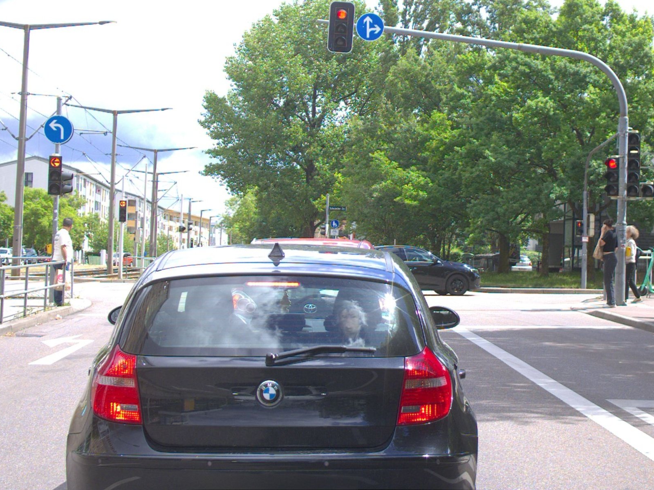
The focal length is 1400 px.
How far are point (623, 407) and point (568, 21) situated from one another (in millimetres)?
53617

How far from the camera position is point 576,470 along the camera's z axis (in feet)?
29.4

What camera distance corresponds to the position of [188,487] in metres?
5.31

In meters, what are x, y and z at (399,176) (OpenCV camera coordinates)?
(3.39, -3.18, 64.99)

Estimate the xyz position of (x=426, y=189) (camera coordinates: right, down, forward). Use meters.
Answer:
(4.52, -2.50, 63.77)

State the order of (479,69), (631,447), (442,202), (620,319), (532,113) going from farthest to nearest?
(442,202)
(479,69)
(532,113)
(620,319)
(631,447)

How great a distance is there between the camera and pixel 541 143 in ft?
194

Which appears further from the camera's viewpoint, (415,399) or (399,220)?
(399,220)

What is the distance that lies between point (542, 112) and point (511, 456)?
4817 centimetres

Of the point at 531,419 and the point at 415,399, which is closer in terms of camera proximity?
the point at 415,399

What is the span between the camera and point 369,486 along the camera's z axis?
5.19 m

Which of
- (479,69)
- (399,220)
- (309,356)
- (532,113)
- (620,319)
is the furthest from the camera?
(399,220)

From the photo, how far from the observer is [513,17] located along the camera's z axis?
227 ft

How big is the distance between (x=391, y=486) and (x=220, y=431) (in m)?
0.68

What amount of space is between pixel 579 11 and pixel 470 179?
8.90 meters

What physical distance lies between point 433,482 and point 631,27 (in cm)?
5680

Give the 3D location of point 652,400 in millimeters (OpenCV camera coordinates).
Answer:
(3027, 1438, 12970)

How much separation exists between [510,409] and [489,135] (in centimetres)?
4750

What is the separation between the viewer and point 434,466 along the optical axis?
5.29 meters

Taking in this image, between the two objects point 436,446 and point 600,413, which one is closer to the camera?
point 436,446

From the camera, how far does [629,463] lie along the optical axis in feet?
30.7

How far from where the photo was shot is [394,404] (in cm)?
539

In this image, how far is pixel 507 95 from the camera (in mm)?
59974
